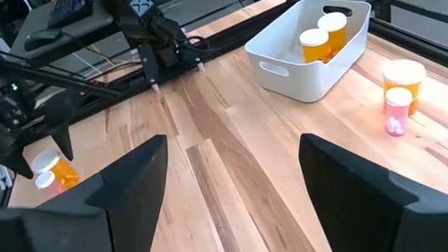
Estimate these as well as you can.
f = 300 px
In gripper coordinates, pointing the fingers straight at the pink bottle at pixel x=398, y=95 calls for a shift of 21.6 cm to the right and 6.8 cm down.
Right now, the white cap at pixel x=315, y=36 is 43.6 cm from the gripper tips.
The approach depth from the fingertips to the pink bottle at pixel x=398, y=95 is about 23.6 cm.
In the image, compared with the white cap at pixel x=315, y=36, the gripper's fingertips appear lower.
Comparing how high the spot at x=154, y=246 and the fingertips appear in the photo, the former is lower.
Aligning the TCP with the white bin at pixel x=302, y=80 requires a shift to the right.
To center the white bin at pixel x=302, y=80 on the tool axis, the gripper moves 12.8 cm to the right and 8.0 cm down.
